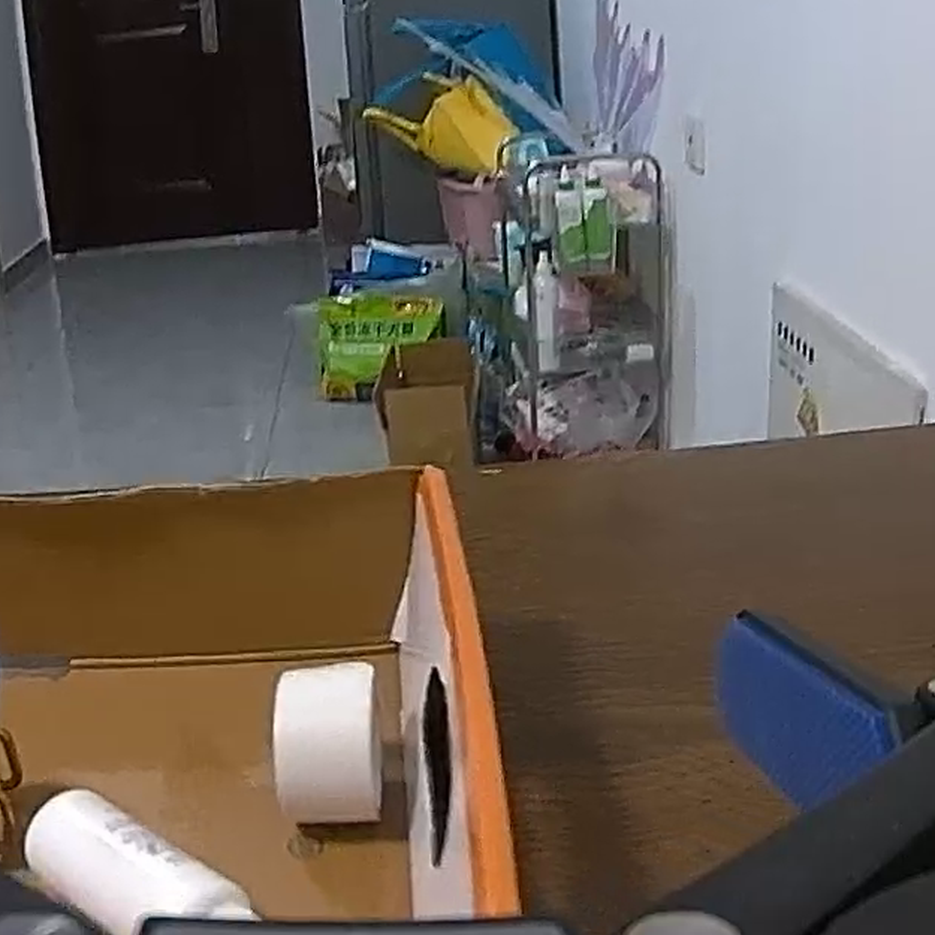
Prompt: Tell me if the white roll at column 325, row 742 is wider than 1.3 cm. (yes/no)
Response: Yes

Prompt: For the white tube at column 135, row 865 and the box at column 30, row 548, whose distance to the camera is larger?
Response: The box

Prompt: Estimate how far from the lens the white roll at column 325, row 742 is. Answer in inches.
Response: About 11.0 in

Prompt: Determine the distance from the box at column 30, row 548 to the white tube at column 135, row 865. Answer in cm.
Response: About 14.8 cm

